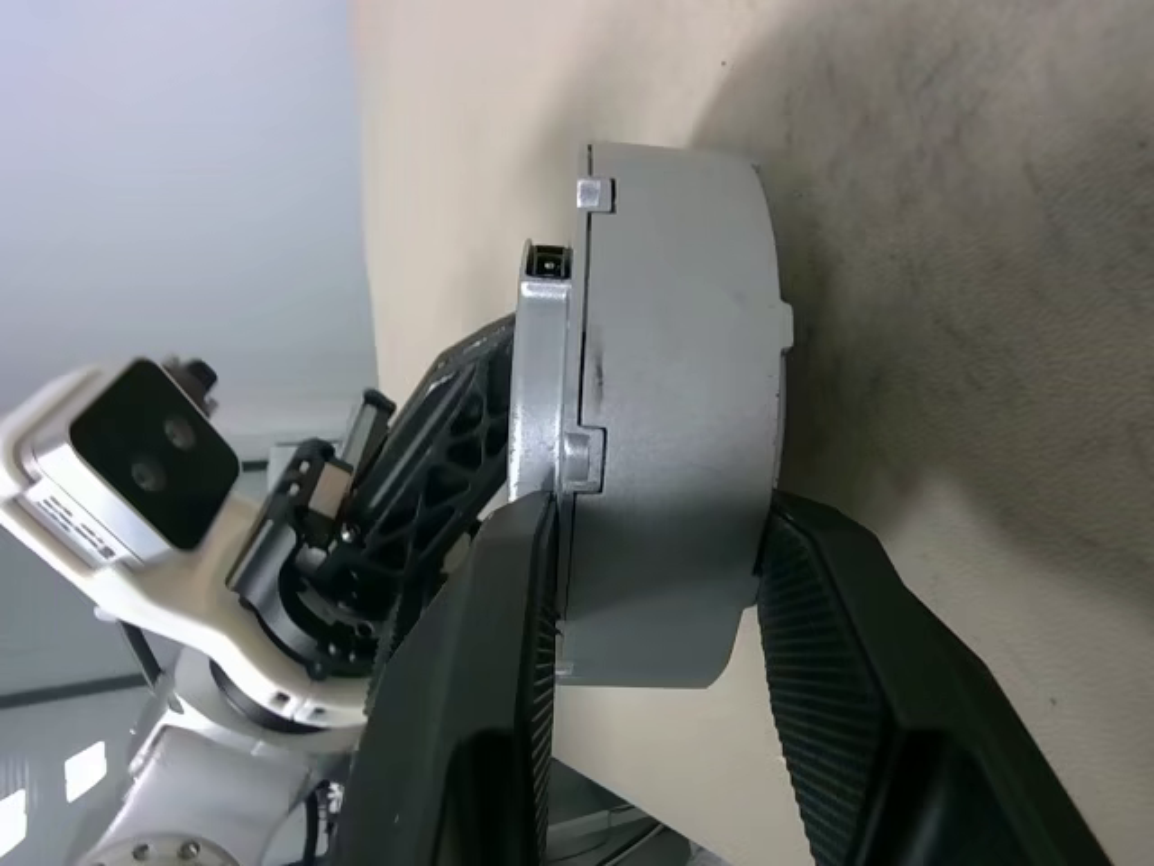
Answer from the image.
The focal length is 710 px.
Whats the length of the housing at x=677, y=399
(in cm) Number only. -> 7.5
Jaw opening for the housing at x=677, y=399 in cm? Number only. -> 2.5
How far away does the housing at x=677, y=399 sit from the point where this was shot in cm? Number only. -> 8.4
